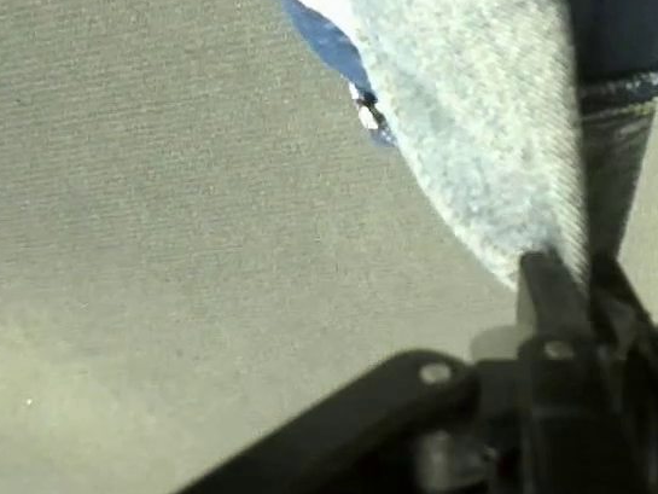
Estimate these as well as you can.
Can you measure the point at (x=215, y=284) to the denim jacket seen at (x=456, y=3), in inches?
60.8 in.
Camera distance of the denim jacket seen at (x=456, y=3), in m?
0.159 m.
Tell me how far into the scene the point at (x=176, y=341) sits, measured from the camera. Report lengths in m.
1.806 m.
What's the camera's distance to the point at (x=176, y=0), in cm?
126.4 cm.
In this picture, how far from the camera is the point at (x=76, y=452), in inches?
83.7 in.
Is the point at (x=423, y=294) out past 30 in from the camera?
Yep.
